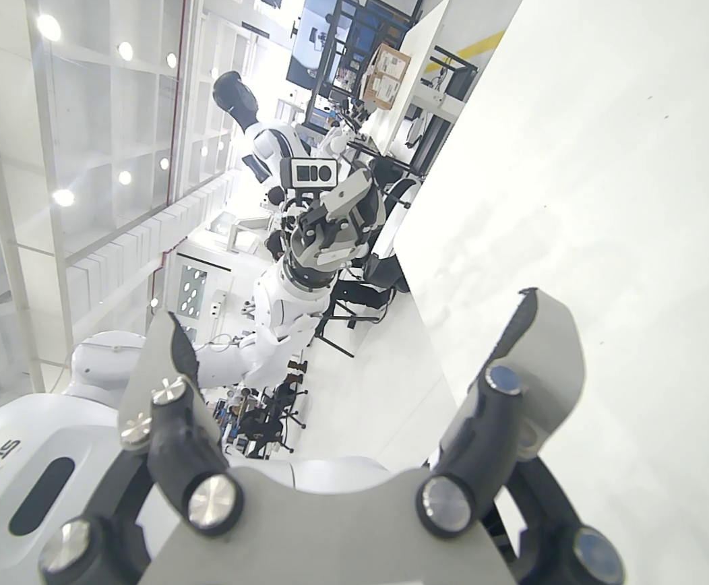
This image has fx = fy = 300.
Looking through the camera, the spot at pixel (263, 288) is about 42 centimetres away.
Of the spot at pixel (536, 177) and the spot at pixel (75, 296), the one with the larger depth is the spot at pixel (75, 296).
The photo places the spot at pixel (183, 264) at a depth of 457 centimetres.
